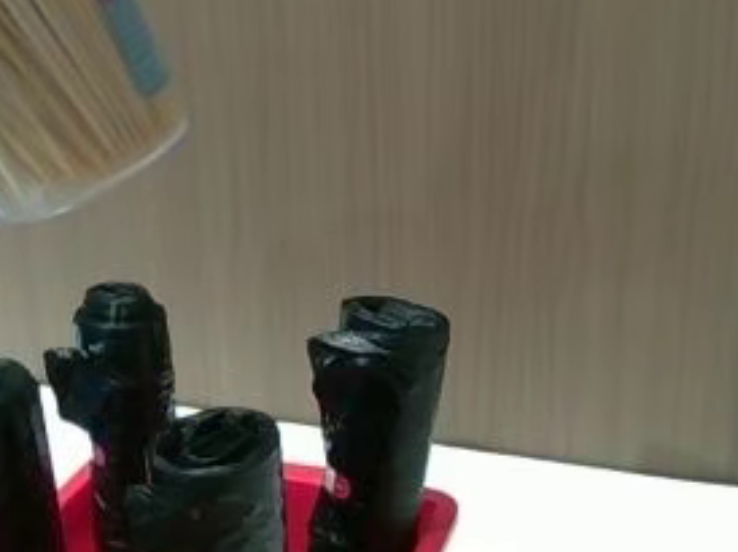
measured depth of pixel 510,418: 25in
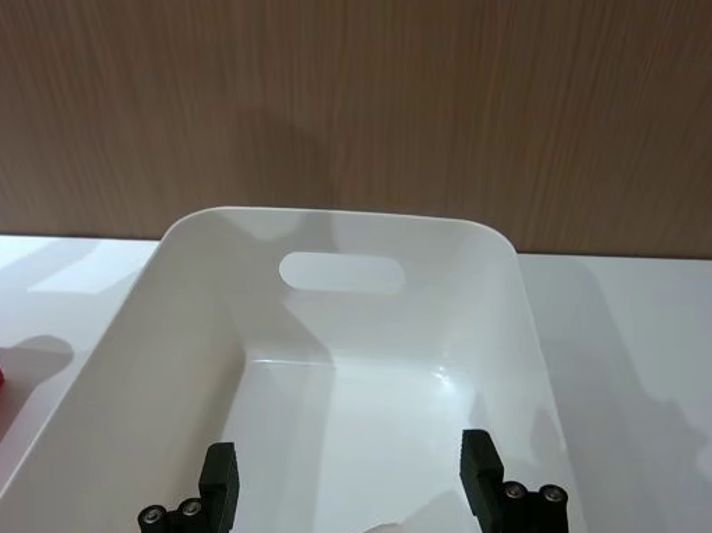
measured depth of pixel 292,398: 14in
